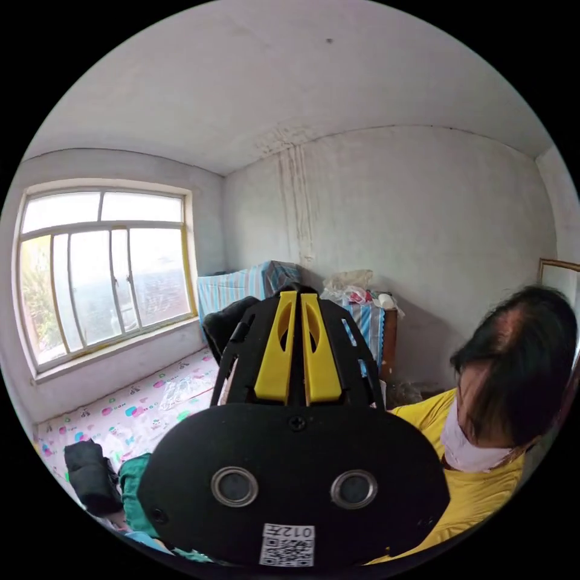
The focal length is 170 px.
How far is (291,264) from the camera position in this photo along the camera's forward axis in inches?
75.54

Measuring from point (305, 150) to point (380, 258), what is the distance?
165.4cm

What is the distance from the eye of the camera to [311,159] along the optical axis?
1702 mm

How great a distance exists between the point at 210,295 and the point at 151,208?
4.787 feet

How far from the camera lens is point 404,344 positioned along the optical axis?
64.68 inches

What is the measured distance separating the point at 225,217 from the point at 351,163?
80.45 inches

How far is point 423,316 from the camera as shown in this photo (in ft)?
4.93

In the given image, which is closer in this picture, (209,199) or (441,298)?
(441,298)

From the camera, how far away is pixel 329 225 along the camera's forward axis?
5.891 ft

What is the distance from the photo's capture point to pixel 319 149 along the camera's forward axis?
5.307 feet

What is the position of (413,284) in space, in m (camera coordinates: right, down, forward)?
(1.243, -0.118, 1.505)

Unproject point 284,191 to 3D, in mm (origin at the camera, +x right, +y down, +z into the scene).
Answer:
(-112, -1336, 1957)

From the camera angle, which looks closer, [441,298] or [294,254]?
[441,298]

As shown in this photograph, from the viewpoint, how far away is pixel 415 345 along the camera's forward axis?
1582 millimetres

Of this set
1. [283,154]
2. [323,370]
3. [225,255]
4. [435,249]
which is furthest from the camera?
[225,255]

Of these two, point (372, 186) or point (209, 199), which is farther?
point (209, 199)

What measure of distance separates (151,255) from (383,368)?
112.43 inches

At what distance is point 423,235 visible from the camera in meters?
1.37

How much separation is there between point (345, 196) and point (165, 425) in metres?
2.73

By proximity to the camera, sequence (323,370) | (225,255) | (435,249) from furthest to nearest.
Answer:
(225,255) → (435,249) → (323,370)

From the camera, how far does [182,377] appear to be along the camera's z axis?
1.50 m

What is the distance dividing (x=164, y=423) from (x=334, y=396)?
5.298 ft

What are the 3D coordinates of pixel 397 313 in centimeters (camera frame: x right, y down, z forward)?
(79.2, 13.3, 114.7)
